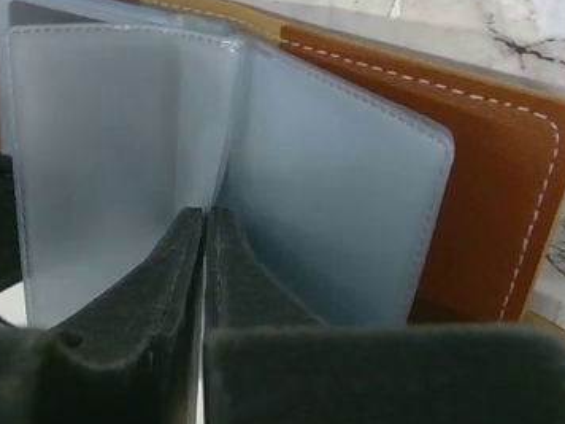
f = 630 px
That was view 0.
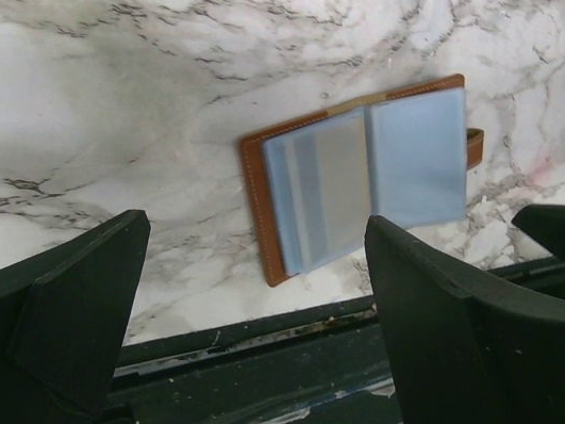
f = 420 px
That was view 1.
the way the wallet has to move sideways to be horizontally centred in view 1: left.
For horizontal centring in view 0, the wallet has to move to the left.
